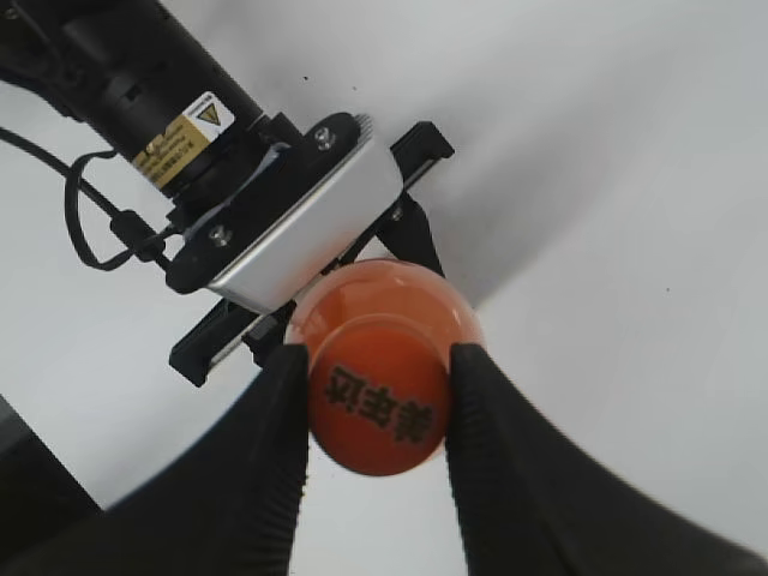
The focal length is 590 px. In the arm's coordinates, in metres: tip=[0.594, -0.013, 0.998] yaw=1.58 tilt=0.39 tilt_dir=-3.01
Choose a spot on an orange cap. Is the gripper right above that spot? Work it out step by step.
Orange cap: pixel (381, 401)
Spot straight below the gripper: (381, 390)
Offset right in the picture: about 0.001 m
Offset up in the picture: about 0.001 m
Picture right, in the arm's axes = (cos(yaw), sin(yaw)) = (cos(1.58), sin(1.58)) = (-0.009, 1.000)
Picture up, in the arm's axes = (-sin(yaw), cos(yaw)) = (-1.000, -0.009)
Move = offset right * picture right + offset up * picture up = 0.001 * (-0.009, 1.000) + 0.001 * (-1.000, -0.009) = (-0.001, 0.001) m
Goal = tip + move = (0.594, -0.013) + (-0.001, 0.001) = (0.593, -0.012) m
Length of the move = sqrt((-0.001)^2 + 0.001^2) = 0.001 m
Lined up (within 0.02 m)? 0.001 < 0.02, so yes
